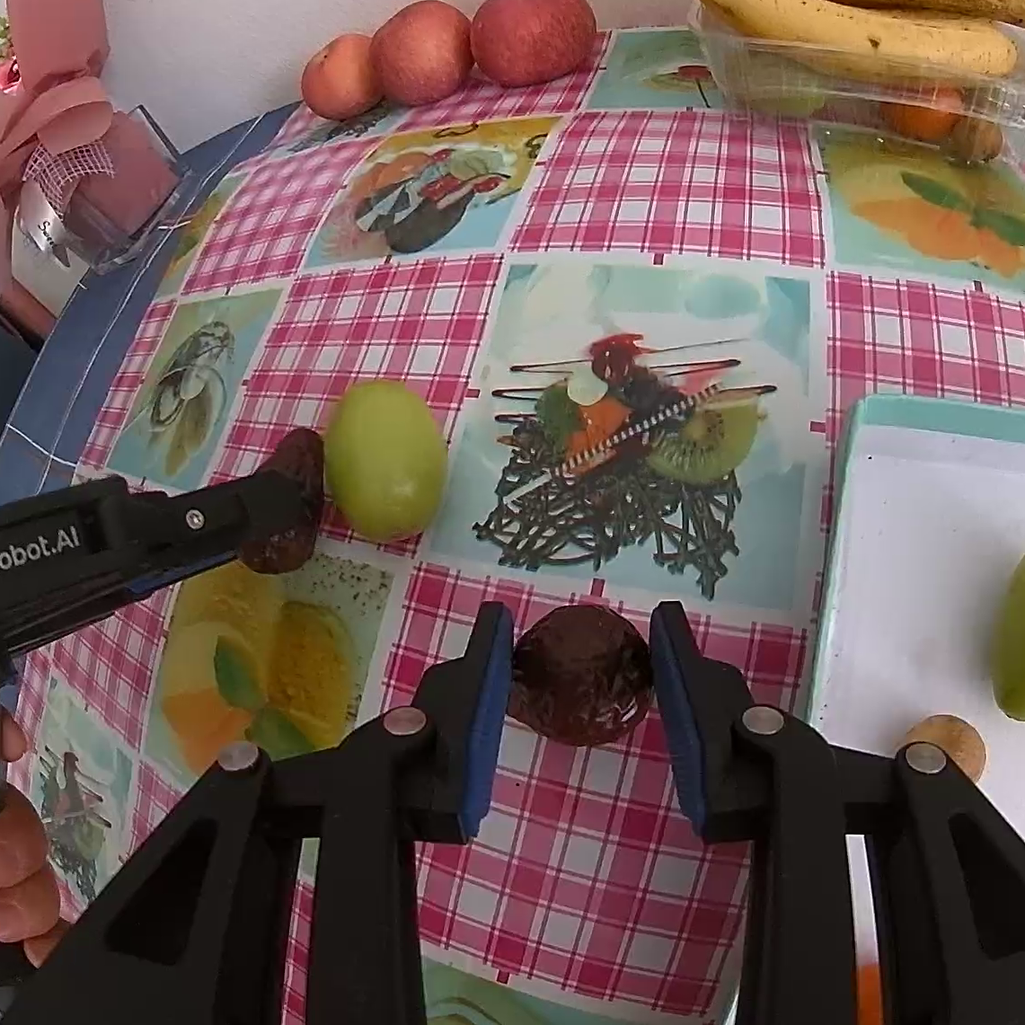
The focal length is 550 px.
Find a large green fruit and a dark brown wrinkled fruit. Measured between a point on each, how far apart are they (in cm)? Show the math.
Large green fruit: pixel (385, 448), depth ≈ 15.3 cm
Dark brown wrinkled fruit: pixel (579, 667), depth ≈ 11.3 cm
Gap in the image plane ≈ 7.4 cm
Depth gap = 15.3 - 11.3 = 4.0 cm
Total distance = √(gap in the image plane² + depth gap²) = √(7.4² + 4.0²) = 8.4 cm
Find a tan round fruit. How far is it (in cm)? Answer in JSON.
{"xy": [949, 732], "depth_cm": 9.9}
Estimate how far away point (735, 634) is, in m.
0.14
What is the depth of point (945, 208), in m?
0.17
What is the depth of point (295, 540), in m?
0.16
